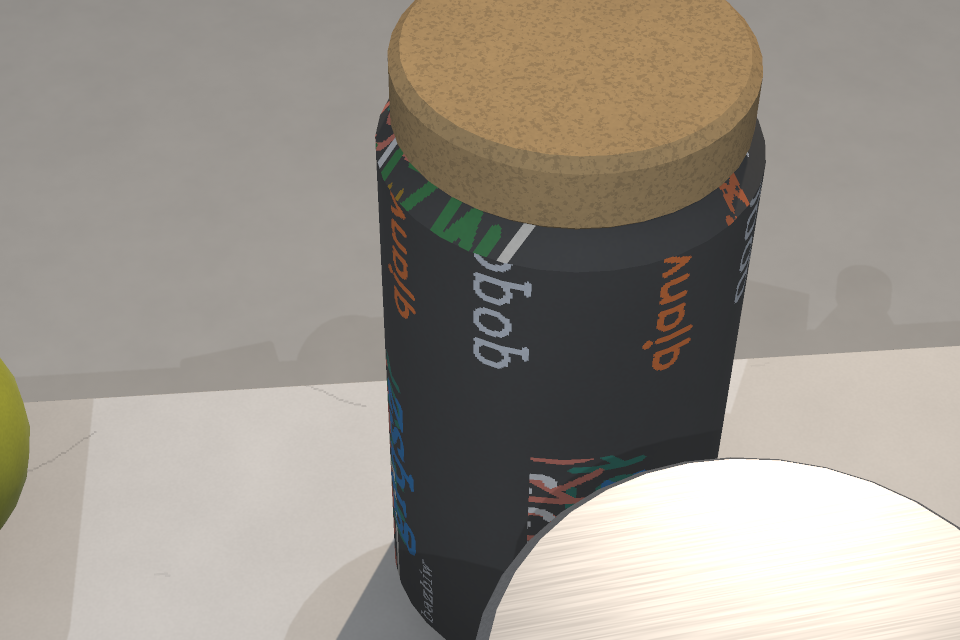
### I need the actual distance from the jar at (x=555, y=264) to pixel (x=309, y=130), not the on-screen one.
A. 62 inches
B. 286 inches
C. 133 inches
A

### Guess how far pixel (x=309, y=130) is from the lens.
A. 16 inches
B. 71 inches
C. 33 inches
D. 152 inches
B

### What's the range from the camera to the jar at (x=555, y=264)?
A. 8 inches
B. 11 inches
B

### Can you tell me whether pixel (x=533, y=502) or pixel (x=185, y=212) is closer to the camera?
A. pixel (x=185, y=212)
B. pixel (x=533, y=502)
B

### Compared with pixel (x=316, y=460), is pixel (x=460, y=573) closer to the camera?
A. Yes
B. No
A

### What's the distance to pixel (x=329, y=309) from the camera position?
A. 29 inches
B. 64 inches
B

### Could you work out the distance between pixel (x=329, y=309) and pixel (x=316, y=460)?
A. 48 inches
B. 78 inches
A

